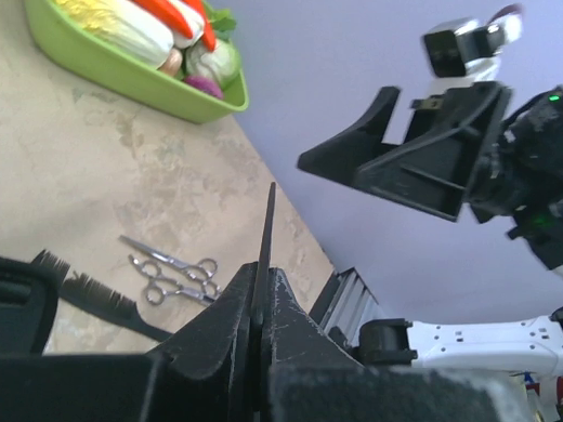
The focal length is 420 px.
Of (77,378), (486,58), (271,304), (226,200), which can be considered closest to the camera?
(77,378)

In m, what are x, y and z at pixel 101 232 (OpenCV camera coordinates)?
(-0.201, 0.023, 0.472)

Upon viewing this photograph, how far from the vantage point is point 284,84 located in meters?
0.83

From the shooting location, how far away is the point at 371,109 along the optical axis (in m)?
0.38

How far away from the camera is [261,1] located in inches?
31.51

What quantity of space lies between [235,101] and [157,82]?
171 millimetres

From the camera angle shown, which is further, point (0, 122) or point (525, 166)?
point (0, 122)

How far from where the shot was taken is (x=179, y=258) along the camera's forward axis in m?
0.54

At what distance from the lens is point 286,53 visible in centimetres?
81.3

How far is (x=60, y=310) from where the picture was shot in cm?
39.6

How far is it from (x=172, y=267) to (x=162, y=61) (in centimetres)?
29.5

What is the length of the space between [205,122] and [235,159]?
0.274 feet

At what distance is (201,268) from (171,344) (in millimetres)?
491

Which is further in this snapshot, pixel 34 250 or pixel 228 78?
pixel 228 78

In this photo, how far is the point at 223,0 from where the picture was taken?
0.83 m

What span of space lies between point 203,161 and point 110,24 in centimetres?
23.6

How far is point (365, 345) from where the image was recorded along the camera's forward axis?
23.19 inches

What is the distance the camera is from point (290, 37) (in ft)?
2.63

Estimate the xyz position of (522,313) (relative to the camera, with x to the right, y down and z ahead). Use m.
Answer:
(0.466, 0.198, 0.805)

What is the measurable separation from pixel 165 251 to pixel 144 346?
0.410 feet

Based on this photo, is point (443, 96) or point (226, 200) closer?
point (443, 96)

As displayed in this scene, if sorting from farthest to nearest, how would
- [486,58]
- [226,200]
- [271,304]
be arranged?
[226,200] > [486,58] > [271,304]

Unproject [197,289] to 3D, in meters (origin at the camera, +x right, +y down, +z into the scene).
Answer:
(-0.108, 0.101, 0.544)
